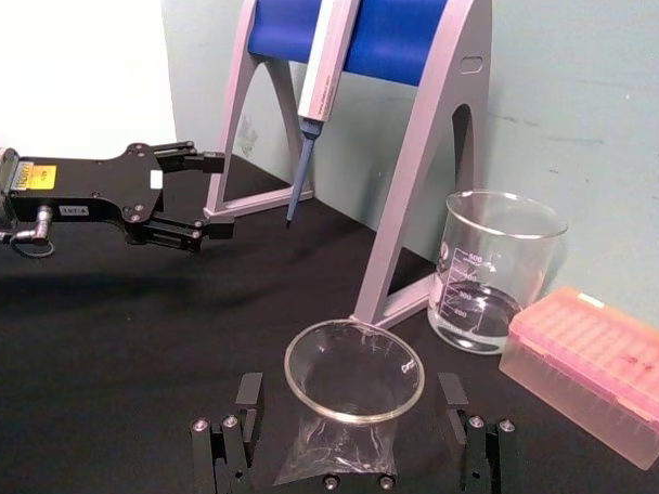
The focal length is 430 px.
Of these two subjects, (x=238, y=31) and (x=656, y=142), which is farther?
(x=238, y=31)

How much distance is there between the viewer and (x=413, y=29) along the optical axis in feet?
1.070

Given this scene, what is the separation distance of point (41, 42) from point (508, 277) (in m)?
0.943

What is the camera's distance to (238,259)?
47.3cm

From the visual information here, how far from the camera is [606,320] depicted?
32.9 centimetres

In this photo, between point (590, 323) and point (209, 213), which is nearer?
point (590, 323)

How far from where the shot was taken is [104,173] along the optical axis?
0.314 meters

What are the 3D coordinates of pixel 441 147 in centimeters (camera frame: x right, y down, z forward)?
(11.8, -10.5, 45.0)

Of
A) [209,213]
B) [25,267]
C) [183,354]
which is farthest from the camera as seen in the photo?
[209,213]

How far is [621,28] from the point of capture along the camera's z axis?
0.303 meters

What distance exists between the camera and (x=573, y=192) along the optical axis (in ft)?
1.172

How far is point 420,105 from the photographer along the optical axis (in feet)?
1.033

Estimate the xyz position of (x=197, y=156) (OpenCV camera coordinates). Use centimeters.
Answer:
(-11.3, -7.8, 36.6)

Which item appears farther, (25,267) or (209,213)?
(209,213)

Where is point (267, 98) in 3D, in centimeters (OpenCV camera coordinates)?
(-10.1, -24.1, 69.1)

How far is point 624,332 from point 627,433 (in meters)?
0.077

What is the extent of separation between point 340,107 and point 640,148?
34.5 cm

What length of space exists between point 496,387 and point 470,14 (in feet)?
0.897

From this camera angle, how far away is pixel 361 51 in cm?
36.1

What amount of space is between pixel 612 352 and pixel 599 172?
0.462 feet

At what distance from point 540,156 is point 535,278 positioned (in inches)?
4.47

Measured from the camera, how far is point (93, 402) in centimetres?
29.1

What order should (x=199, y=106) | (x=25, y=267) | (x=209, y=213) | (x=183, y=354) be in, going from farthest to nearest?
(x=199, y=106)
(x=209, y=213)
(x=25, y=267)
(x=183, y=354)
